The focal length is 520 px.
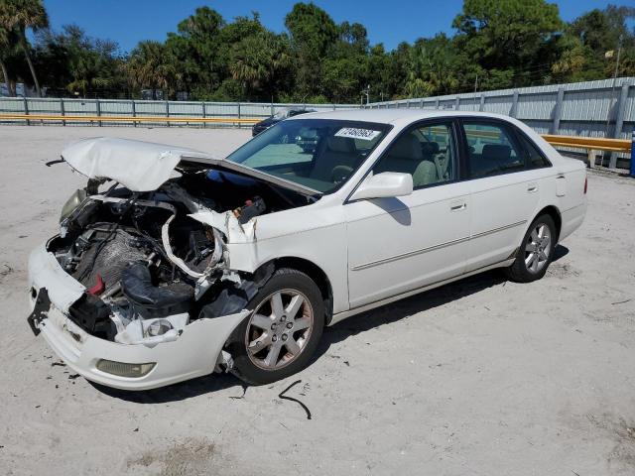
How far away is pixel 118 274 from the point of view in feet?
10.8

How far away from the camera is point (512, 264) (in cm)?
504

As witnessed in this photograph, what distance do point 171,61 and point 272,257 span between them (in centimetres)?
4806

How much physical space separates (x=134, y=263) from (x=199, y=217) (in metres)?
0.65

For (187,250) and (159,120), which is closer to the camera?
(187,250)

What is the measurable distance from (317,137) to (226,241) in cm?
172

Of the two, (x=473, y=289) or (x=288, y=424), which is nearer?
(x=288, y=424)

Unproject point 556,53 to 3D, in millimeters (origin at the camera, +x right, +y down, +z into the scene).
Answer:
(23694, -18374, 51531)

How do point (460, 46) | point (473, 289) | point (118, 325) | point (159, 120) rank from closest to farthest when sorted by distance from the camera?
point (118, 325), point (473, 289), point (159, 120), point (460, 46)

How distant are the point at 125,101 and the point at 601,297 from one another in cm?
3447

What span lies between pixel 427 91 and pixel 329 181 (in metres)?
45.1

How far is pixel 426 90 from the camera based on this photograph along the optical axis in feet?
151

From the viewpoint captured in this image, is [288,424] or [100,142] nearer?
[288,424]

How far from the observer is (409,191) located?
11.1 ft

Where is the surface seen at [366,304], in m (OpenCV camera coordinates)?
(0.36, 0.49, 3.78)

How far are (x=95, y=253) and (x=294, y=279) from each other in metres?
1.38

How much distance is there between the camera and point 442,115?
4.35 metres

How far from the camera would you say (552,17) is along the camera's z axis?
50531mm

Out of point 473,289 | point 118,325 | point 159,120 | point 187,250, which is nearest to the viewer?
point 118,325

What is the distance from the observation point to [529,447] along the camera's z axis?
9.23 ft

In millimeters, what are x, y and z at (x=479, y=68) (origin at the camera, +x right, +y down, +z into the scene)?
(16098, -16788, 51500)

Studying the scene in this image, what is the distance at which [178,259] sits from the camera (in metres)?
3.05

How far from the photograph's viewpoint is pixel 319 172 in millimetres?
4078
